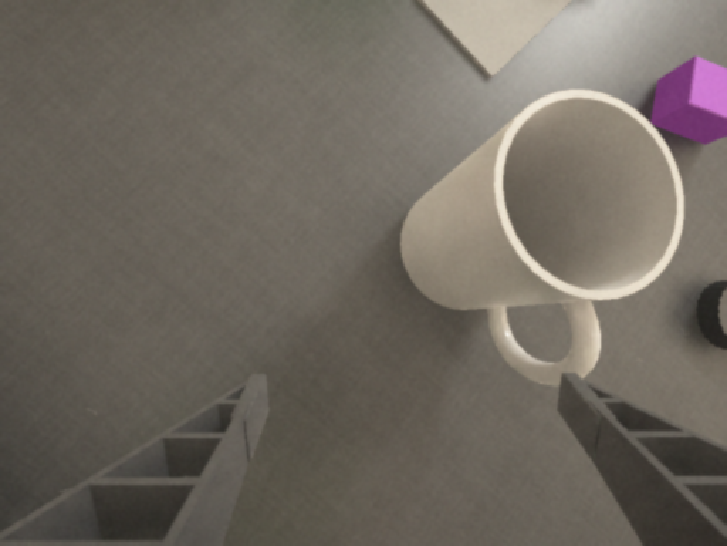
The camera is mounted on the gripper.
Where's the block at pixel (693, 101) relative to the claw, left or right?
right

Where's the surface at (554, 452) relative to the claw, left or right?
right

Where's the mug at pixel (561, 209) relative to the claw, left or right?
right

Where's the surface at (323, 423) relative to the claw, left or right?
left

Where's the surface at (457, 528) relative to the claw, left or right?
right

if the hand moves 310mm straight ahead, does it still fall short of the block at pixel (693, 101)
nope

